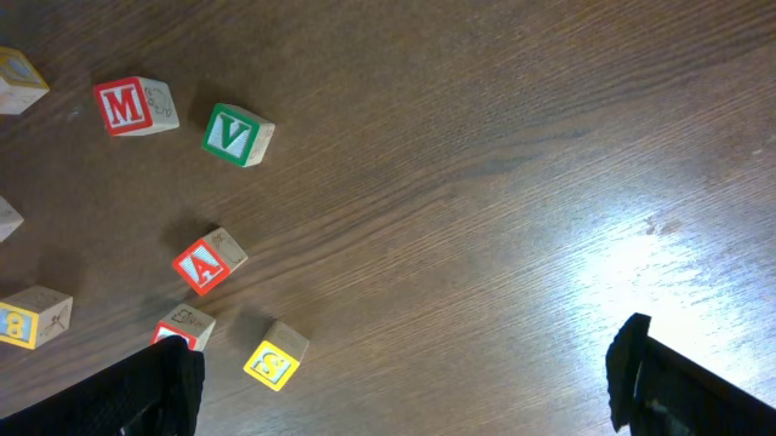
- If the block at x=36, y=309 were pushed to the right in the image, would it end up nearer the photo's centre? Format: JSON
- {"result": "yes"}
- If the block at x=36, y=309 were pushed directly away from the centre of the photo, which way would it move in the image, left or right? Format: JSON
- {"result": "left"}
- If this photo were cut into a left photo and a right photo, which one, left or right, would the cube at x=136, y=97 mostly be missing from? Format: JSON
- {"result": "right"}
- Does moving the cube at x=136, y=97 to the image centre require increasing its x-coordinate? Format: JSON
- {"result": "yes"}
